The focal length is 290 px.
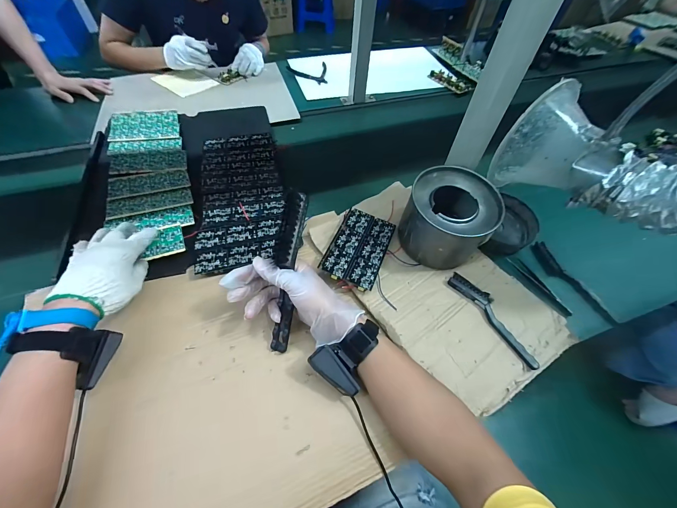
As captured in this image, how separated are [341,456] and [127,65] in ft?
3.848

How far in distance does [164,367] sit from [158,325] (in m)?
0.061

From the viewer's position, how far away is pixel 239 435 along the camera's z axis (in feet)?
1.200

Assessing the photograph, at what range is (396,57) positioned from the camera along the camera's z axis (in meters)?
1.038

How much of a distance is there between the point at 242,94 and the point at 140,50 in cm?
35.6

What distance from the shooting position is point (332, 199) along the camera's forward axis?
0.614m

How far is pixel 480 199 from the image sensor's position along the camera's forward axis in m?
0.464

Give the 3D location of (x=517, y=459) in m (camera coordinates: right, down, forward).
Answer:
(1.055, 1.208, 1.703)

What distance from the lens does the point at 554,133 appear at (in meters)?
0.423

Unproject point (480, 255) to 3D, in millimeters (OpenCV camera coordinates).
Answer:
(259, 2, 528)

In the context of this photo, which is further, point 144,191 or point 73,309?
point 144,191

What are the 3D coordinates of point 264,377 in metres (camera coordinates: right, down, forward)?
(-0.100, 0.168, 0.393)

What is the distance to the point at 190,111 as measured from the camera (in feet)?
2.449

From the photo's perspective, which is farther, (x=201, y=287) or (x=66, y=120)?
(x=66, y=120)

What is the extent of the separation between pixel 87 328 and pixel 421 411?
0.400m

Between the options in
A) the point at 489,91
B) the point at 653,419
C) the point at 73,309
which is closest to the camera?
the point at 73,309

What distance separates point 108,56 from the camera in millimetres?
859

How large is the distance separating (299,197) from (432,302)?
0.273m

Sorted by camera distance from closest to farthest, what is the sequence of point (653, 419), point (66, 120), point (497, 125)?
1. point (497, 125)
2. point (66, 120)
3. point (653, 419)

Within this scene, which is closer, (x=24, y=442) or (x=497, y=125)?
(x=24, y=442)

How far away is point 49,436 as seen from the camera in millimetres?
290

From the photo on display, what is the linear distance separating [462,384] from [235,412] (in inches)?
12.13

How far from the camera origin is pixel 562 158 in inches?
16.39
